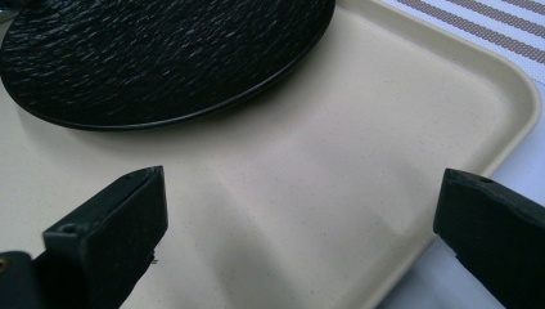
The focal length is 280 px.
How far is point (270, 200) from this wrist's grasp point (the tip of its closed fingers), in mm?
22

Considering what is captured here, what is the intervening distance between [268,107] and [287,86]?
0.02 metres

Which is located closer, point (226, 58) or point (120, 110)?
point (120, 110)

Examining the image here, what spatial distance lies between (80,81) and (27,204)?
0.07 meters

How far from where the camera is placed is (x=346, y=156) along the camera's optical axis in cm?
13.4

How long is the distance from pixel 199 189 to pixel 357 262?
76mm

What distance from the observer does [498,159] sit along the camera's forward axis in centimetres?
11.4

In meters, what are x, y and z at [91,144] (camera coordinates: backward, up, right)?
(-0.151, 0.005, -0.098)

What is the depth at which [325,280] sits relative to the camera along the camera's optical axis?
108 millimetres

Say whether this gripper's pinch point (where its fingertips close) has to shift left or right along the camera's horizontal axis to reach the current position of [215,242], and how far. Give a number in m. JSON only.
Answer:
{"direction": "left", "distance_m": 0.033}

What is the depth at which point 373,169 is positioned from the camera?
129 millimetres

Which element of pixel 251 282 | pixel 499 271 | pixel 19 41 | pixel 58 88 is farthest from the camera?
pixel 19 41

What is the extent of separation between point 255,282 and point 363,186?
0.06m

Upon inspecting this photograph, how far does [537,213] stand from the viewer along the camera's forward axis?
6.0 centimetres

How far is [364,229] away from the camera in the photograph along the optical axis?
4.55 inches

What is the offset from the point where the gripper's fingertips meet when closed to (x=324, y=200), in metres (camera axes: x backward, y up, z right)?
(-0.011, -0.014, 0.014)

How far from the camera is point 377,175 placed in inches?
5.01

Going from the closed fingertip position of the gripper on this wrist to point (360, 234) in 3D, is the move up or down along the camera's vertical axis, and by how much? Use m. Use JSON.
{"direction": "down", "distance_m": 0.027}

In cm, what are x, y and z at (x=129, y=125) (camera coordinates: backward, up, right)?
(-13.1, 1.3, -6.7)

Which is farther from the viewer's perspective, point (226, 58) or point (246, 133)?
point (226, 58)

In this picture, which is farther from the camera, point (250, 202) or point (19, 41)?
point (19, 41)

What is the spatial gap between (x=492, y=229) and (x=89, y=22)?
254mm

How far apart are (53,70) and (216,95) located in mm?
112

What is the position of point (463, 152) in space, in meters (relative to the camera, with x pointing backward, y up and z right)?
(-0.129, 0.001, 0.089)

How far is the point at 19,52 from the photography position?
17.6 centimetres

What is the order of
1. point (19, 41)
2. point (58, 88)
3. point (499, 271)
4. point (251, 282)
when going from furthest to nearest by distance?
point (19, 41) → point (58, 88) → point (251, 282) → point (499, 271)

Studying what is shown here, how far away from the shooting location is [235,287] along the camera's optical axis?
0.11 meters
